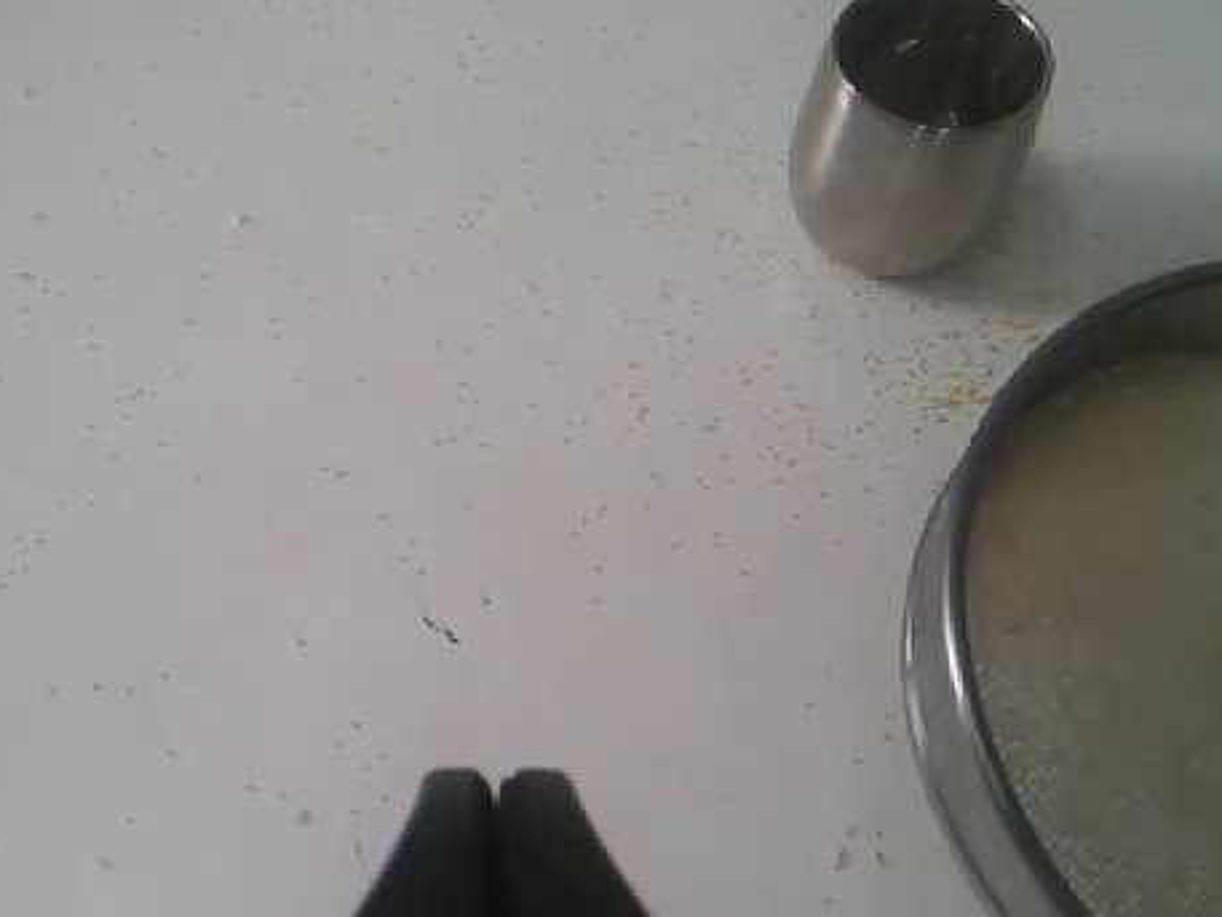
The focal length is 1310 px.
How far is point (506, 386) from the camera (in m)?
0.443
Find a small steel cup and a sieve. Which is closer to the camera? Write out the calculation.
Small steel cup: at (945, 100), depth: about 44.6 cm
Sieve: at (1116, 642), depth: about 38.3 cm
Depths: 38.3 < 44.6
Answer: sieve
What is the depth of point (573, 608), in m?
0.402
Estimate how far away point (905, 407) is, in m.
0.434
